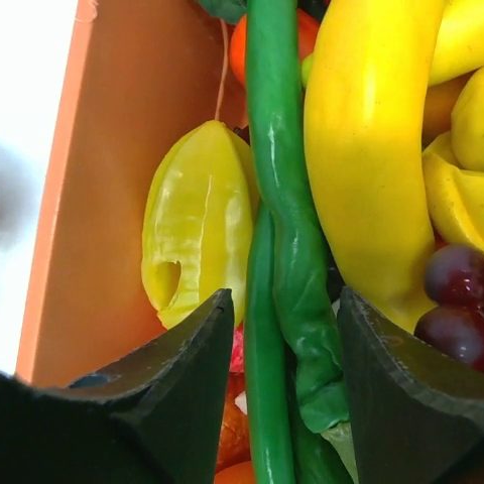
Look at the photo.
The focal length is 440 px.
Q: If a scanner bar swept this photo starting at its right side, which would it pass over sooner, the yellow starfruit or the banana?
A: the banana
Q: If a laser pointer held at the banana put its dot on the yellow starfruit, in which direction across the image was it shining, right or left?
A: left
